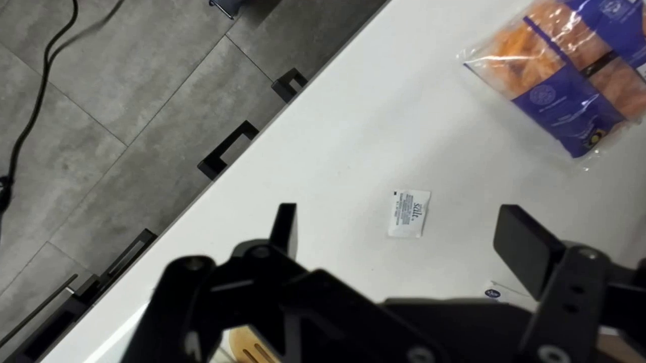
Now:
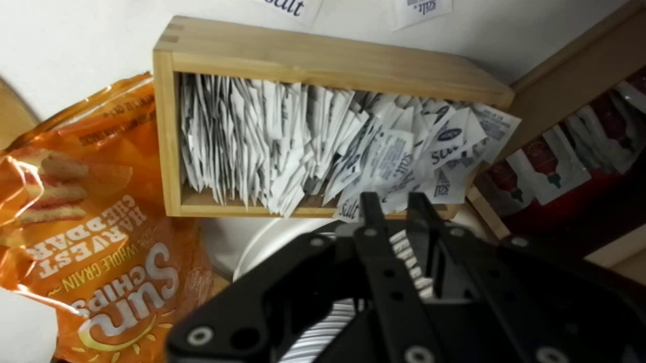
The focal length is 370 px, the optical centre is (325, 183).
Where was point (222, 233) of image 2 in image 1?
out of view
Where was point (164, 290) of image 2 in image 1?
out of view
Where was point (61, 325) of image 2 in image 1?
out of view
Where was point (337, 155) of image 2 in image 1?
out of view
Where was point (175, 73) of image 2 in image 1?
out of view
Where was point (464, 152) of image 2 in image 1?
out of view
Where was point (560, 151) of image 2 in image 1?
out of view
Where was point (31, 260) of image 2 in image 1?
out of view
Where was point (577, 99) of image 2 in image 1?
out of view
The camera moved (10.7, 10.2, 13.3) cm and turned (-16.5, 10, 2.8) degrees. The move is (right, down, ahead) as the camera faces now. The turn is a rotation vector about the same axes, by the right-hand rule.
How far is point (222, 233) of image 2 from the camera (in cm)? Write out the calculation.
In image 1: out of view, so can't triangulate
Depth by eye ≈ 28.8 cm
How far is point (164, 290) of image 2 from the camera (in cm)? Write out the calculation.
In image 1: out of view, so can't triangulate
Depth by eye ≈ 21.8 cm
